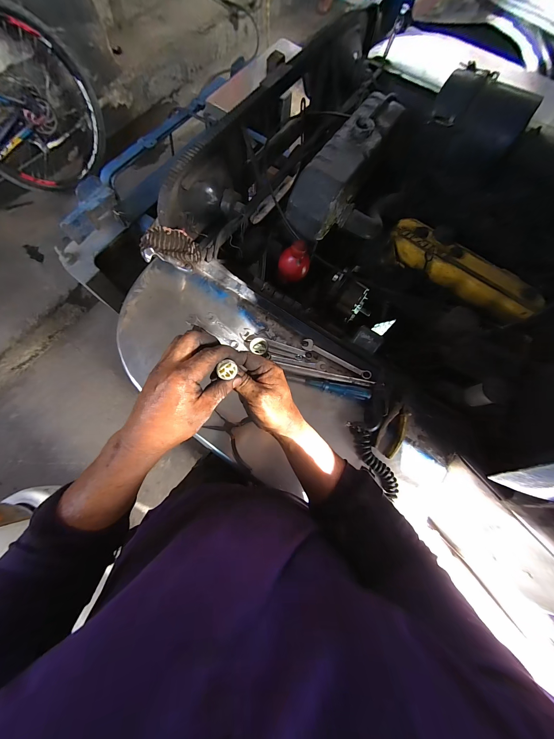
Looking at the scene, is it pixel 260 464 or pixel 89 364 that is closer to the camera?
pixel 260 464

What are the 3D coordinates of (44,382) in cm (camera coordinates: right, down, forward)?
(-124.4, 7.2, 140.1)

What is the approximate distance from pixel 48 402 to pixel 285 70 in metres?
1.714

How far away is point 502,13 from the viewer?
4.026ft

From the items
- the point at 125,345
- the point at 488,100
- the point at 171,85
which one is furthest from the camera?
the point at 171,85

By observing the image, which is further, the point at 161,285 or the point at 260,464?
the point at 161,285

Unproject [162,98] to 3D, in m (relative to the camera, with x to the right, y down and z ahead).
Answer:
(-0.805, -1.903, 1.838)

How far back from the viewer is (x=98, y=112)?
58.28 inches

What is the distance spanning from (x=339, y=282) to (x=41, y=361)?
1.637 meters

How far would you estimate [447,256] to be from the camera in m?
0.773

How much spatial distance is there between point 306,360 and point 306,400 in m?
0.091

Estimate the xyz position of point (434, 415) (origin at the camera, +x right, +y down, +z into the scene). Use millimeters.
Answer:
(407, 119, 677)

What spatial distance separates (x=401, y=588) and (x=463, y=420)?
476mm

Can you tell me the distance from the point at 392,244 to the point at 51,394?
5.749 ft

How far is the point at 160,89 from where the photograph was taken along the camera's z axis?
5.909 ft

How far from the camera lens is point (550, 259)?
87.1 centimetres

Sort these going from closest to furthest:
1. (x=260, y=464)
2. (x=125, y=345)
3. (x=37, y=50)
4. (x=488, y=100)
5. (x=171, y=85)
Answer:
(x=260, y=464), (x=125, y=345), (x=488, y=100), (x=37, y=50), (x=171, y=85)

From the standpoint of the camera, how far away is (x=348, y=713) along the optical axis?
14.8cm

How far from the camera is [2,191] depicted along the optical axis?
1.409 metres

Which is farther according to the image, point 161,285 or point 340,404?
point 161,285

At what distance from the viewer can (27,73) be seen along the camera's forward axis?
1.257 meters

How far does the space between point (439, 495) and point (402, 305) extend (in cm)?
62.6

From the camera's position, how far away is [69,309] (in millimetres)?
1446
